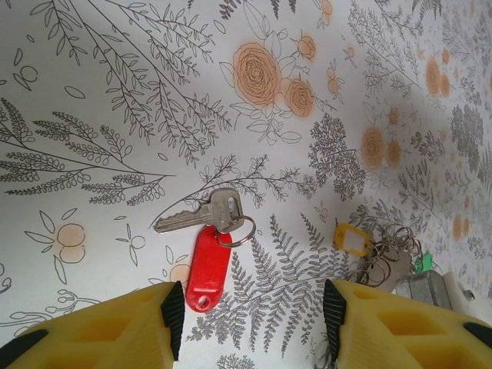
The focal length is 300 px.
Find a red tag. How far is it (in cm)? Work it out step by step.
Pixel: (211, 257)
Edge pixels: (200, 311), (215, 238)
Apparent size = √((215 − 200)² + (311 − 238)²) = 75 px
Actual size ≈ 4.1 cm
Distance = focal length × actual size / apparent size = 300 × 4.1 / 75 = 16.4 cm
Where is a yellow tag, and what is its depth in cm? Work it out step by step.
Pixel: (350, 240)
Edge pixels: (346, 251), (356, 228)
Apparent size = √((356 − 346)² + (251 − 228)²) = 25 px
Actual size ≈ 2.3 cm
Distance = focal length × actual size / apparent size = 300 × 2.3 / 25 = 27.6 cm
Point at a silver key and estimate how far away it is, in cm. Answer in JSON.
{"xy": [216, 213], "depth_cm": 17.1}
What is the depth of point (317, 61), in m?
0.228
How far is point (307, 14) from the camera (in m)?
0.221
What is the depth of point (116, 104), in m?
0.139
